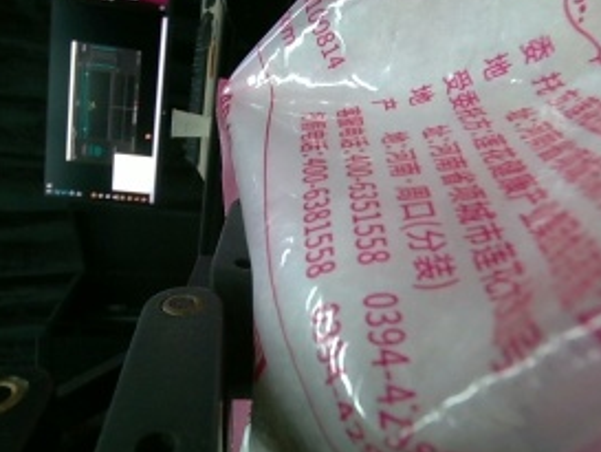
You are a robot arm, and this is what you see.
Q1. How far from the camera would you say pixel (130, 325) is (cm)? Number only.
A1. 192.4

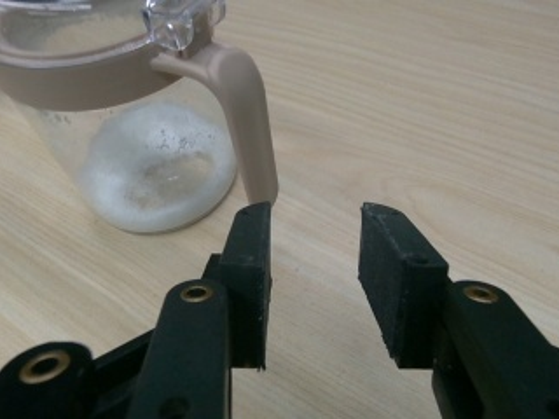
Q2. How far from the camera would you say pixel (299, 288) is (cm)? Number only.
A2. 16.3

